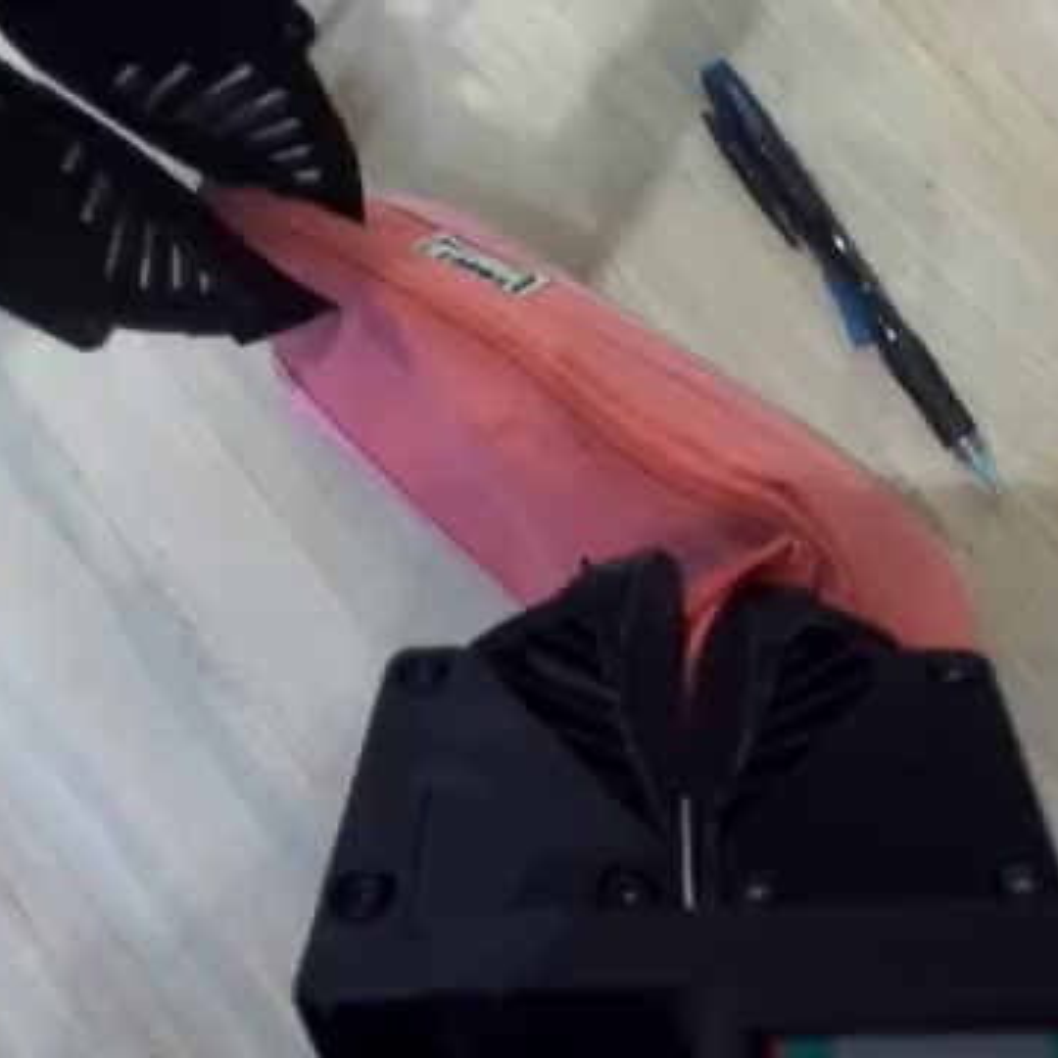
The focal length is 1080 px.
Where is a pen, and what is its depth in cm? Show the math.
Position in the image: (768, 166)
Endpoints: (703, 71), (991, 490)
Size in pixels = √((991 − 703)² + (490 − 71)²) = 508 px
True size ≈ 14.4 cm
Depth = focal length × true size ÷ size in pixels = 1080 × 14.4 ÷ 508 = 30.6 cm
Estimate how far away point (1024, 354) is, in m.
0.300
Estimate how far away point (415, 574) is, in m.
0.334
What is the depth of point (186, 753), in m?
0.349
